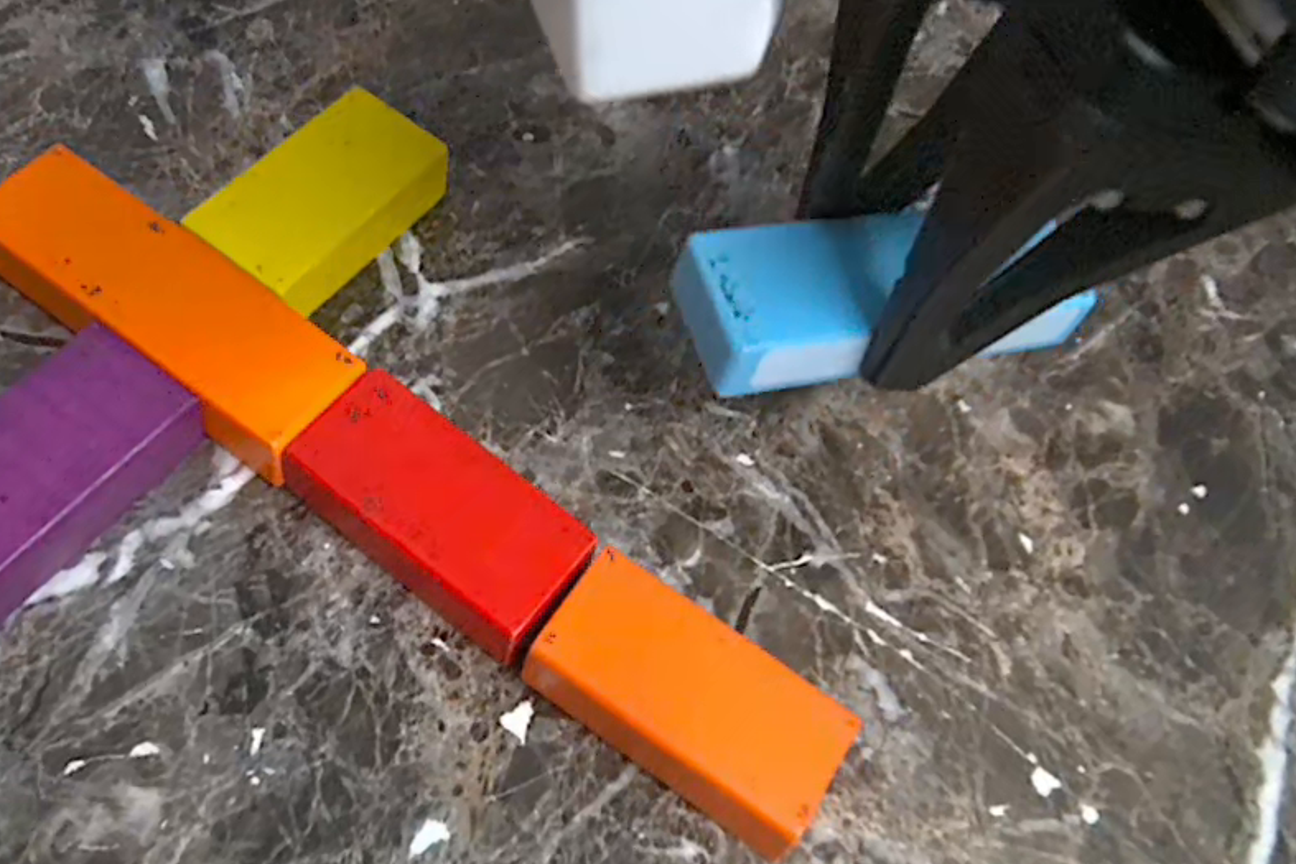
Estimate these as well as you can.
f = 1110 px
- Give the true size of the long orange bar along its longest axis. (in mm) Roughly is fine. Write numbers in words.
- eighty-seven millimetres
- how wide would u say the long orange bar is
(in mm) Roughly is fine. Write numbers in words.
- twenty-eight millimetres
- What's the depth to the purple block? (in mm) Roughly is fine. Write numbers in words.
- two hundred twelve millimetres
- Range to the long orange bar? (in mm) Roughly is fine. Write numbers in words.
- two hundred thirty-five millimetres
- How far are the purple block seen at (28, 478) and the long orange bar seen at (157, 301) from each other? (in mm) Roughly is fine. Write numbers in words.
- forty-seven millimetres
